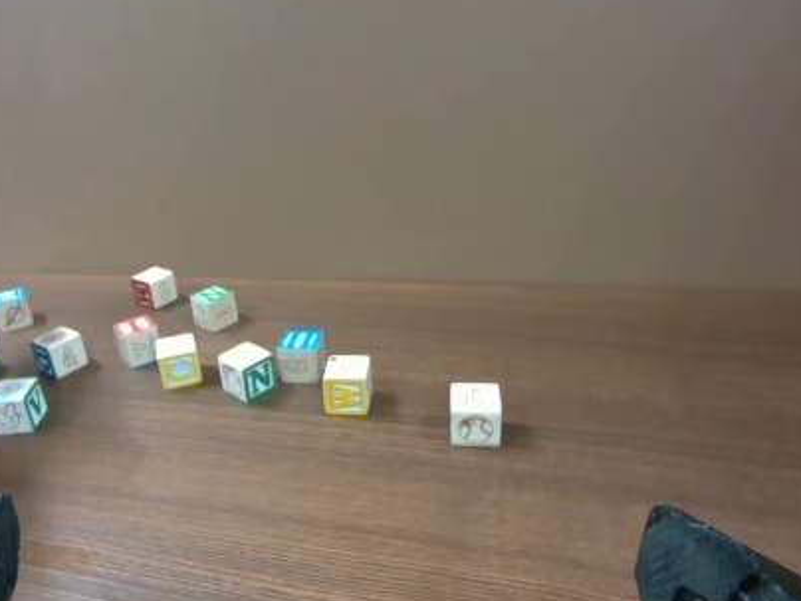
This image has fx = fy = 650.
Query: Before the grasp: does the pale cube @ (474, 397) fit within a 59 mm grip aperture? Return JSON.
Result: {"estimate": true}
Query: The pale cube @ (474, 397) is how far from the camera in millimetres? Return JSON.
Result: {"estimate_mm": 398}
